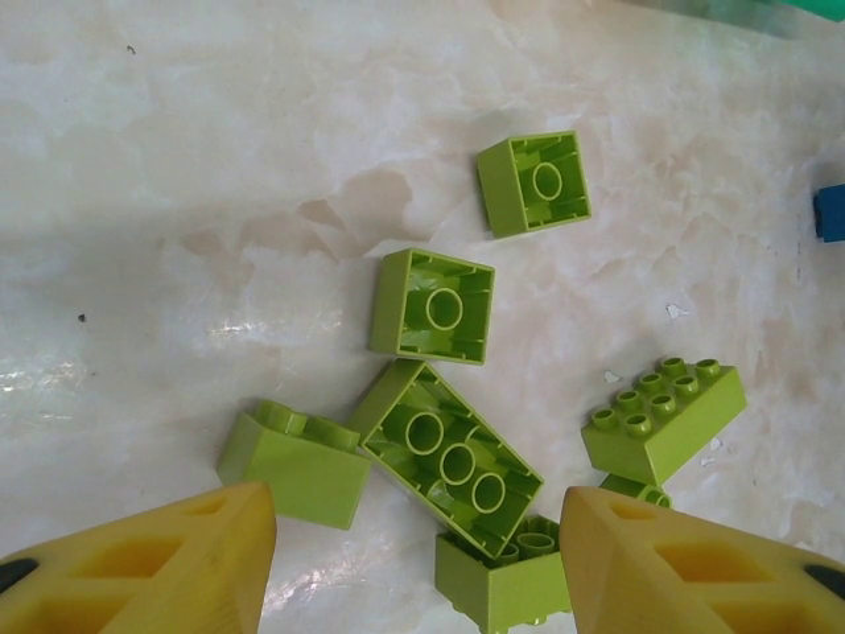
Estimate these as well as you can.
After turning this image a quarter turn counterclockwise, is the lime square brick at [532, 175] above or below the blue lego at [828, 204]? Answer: below
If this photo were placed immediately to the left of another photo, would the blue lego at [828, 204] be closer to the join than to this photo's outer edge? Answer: yes
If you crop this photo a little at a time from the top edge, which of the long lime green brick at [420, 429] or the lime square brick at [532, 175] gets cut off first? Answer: the lime square brick
